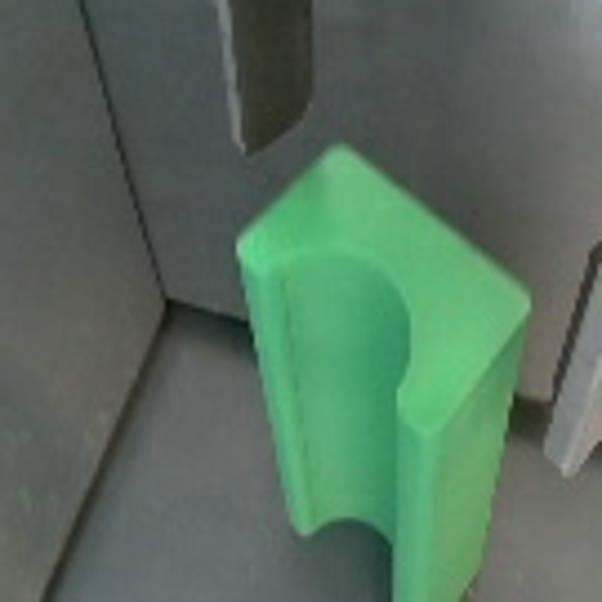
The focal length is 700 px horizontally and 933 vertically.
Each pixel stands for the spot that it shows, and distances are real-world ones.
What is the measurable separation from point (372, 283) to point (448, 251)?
0.02 m

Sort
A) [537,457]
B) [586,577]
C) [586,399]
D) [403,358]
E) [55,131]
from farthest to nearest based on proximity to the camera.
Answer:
[55,131]
[537,457]
[586,577]
[403,358]
[586,399]

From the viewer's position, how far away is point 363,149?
253mm

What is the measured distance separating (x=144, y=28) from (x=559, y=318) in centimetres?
17.3

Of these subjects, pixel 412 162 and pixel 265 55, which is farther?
pixel 412 162

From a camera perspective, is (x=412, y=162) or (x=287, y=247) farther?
(x=412, y=162)

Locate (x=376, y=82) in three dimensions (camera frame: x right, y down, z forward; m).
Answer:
(0.027, -0.057, 0.250)

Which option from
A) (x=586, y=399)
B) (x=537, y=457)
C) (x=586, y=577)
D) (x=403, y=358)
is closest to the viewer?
(x=586, y=399)

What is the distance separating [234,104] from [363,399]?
0.220 feet

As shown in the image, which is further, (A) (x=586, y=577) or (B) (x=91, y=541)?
(B) (x=91, y=541)

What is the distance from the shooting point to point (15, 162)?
25.2cm

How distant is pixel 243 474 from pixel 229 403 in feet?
0.08

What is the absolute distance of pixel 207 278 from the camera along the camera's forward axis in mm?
274

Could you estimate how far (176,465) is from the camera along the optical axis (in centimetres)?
25.3

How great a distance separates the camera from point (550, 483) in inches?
9.18

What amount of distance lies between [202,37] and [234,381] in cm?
9.6

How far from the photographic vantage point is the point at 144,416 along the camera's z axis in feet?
0.87

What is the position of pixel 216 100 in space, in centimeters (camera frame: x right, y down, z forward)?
(-3.1, -5.5, 26.9)

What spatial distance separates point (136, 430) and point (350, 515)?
85 mm

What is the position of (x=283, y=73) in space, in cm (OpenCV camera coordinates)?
(-0.4, -4.2, 17.9)

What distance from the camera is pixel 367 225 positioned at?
0.16m

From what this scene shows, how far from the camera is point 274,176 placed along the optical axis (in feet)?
0.86

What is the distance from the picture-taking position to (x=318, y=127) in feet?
0.84
